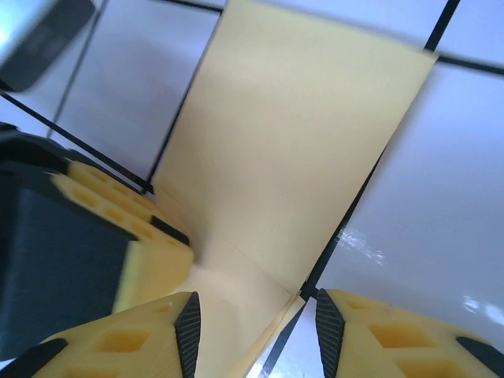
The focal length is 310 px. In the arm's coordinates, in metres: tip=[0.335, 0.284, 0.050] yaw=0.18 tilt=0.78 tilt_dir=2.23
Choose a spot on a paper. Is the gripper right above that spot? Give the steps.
Paper: at (300, 98)
Where the gripper would land: (295, 294)
Error right in the image ≈ 0.007 m
Error up in the image ≈ 0.082 m
Image right, in the arm's axes = (cos(yaw), sin(yaw)) = (cos(0.18), sin(0.18)) = (0.984, 0.179)
Image up, in the arm's axes = (-sin(yaw), cos(yaw)) = (-0.179, 0.984)
Move = error right × image right + error up × image up = 0.007 × (0.984, 0.179) + 0.082 × (-0.179, 0.984) = (-0.008, 0.082) m
New position = tip + move = (0.335, 0.284) + (-0.008, 0.082) = (0.327, 0.366) m
Length of the move = √((-0.008)² + 0.082²) = 0.082 m
Lined up (within 0.02 m)? 0.082 ≥ 0.02, so no
